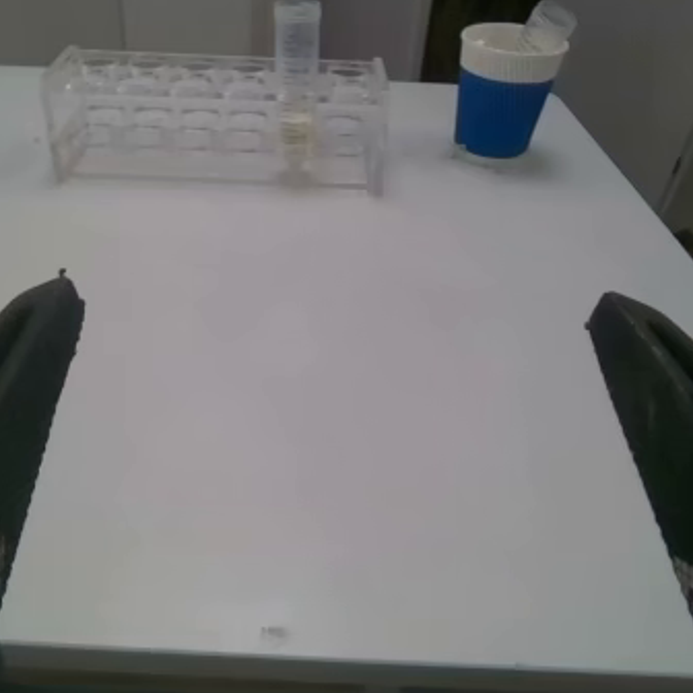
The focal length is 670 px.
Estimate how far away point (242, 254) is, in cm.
42.0
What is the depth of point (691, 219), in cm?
170.2
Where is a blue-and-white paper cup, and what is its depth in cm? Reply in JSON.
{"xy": [506, 79], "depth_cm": 47.9}
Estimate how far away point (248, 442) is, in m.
0.302
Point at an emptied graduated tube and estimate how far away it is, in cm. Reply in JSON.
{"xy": [295, 9], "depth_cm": 42.9}
